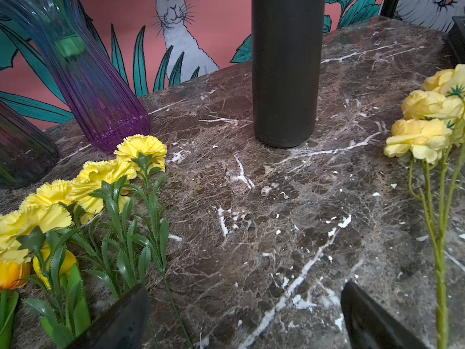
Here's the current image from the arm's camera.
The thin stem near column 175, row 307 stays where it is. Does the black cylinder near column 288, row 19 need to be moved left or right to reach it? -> left
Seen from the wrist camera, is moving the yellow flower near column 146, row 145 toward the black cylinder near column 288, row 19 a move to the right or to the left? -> right
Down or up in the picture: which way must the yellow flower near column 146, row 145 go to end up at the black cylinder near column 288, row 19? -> up
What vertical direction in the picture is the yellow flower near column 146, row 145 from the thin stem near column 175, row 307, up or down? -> up
